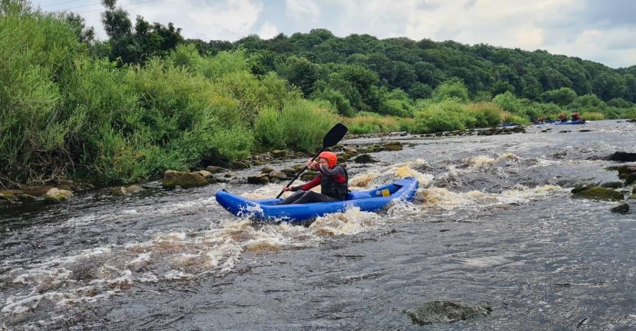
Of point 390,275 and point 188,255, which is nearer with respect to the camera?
point 390,275

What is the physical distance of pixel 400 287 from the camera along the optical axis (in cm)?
474

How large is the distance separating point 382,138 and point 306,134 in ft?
33.8

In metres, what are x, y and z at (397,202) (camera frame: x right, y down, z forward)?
(1.48, 0.68, 8.61)

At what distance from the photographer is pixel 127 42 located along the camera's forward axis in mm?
36812

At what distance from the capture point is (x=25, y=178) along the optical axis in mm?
12133

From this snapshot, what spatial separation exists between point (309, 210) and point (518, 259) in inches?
130

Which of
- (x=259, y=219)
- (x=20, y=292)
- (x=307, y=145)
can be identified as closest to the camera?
(x=20, y=292)

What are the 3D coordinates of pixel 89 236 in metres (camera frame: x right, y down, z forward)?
(-3.65, 1.13, 7.42)

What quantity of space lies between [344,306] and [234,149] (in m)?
13.8

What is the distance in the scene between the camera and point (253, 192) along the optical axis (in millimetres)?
11273

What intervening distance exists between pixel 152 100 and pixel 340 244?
1162cm

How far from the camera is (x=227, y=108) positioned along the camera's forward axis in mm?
19438

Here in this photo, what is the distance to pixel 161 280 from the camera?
17.1 feet

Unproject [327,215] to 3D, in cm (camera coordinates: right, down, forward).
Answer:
(15, 83, 772)

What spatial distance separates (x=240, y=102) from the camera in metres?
23.1

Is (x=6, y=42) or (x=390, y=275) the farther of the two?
(x=6, y=42)

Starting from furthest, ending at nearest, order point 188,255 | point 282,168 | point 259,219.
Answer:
point 282,168, point 259,219, point 188,255

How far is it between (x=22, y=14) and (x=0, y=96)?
17.3ft

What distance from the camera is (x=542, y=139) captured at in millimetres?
21984

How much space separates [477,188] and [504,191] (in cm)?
71

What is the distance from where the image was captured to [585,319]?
12.4 feet
